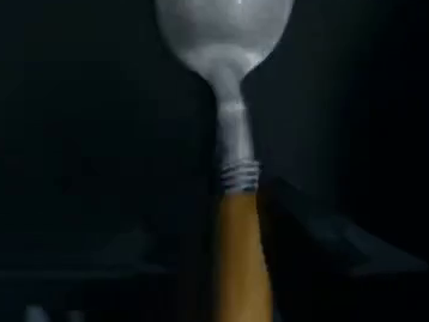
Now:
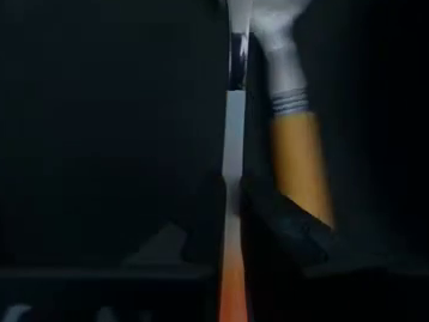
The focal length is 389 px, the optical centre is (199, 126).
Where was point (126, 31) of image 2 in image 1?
[77, 93]
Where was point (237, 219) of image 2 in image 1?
on the gripper
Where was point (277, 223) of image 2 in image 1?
on the gripper
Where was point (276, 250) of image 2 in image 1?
on the gripper
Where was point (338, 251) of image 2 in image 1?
on the gripper
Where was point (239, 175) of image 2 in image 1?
on the gripper
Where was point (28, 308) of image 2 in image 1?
on the gripper
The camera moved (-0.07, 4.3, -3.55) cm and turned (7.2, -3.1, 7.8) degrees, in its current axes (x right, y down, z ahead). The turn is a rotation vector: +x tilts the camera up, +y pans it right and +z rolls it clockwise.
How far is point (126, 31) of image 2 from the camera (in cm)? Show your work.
In image 1: (77, 93)
Lens distortion: small
Without the rotation = (77, 93) rotated by (-7.2, 3.1, -7.8) degrees = (100, 157)
Disparity in y = 157 − 31 = 126 px
Pixels from centre = 157 − 126 = 31 px
Depth = (focal length × move down − pixels from centre × move ahead) / disparity = (389 × 4.3 − 31 × (-3.55)) / 126 = (1672.7 − (-110.05)) / 126 = 1782.75 / 126 = 14.1 cm
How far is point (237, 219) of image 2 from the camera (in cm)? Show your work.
In image 1: it moves with the camera, so can't triangulate
Depth ≈ 9.8 cm
